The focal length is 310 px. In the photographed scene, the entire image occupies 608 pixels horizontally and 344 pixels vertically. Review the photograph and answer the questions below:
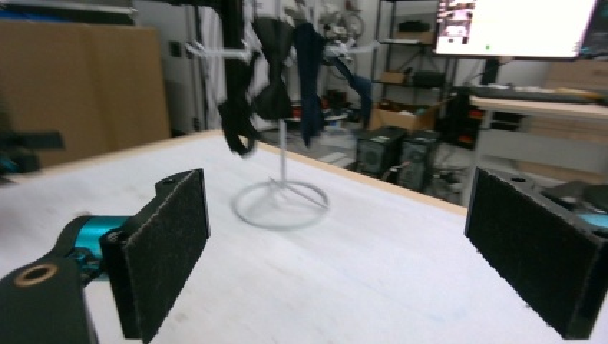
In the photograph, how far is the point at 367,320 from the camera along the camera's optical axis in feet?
0.88

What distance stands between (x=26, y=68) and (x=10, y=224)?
1.54 metres

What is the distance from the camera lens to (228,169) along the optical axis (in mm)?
554

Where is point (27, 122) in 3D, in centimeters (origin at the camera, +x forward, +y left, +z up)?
(152.9, 136.6, 24.1)

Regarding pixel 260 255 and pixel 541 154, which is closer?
pixel 260 255

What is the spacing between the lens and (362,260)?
1.113ft

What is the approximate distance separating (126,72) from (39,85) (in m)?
0.41

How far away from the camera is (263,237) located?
0.37 m

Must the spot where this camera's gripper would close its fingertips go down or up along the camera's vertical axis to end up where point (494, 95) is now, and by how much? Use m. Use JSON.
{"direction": "up", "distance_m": 0.332}

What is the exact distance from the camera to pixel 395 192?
1.608 feet

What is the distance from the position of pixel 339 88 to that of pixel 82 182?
342.9 cm

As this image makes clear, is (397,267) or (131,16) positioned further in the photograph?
(131,16)

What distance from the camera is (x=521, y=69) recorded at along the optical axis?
240.0cm

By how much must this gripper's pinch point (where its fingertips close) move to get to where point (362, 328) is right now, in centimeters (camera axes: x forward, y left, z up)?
(14.6, -3.9, -12.5)

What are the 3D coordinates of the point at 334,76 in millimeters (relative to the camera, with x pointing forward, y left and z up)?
(3660, -359, 1110)

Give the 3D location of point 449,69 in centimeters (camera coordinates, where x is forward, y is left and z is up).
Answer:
(289.9, -135.7, 95.1)

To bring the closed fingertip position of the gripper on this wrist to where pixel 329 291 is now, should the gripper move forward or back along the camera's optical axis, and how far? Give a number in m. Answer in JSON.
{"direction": "forward", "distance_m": 0.184}

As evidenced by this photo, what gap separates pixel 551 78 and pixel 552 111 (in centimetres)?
115.6

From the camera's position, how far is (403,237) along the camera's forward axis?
0.38 metres

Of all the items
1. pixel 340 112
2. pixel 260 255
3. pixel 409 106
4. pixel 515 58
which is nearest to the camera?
pixel 260 255

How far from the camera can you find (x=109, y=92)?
1747mm

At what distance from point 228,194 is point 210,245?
0.12 metres

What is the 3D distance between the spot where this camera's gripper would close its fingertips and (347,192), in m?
0.38

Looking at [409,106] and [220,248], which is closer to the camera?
[220,248]

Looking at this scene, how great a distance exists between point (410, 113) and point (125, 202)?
2581 mm

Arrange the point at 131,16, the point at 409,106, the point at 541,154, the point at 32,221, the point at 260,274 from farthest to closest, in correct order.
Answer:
the point at 409,106
the point at 131,16
the point at 541,154
the point at 32,221
the point at 260,274

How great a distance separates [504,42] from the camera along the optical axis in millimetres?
1448
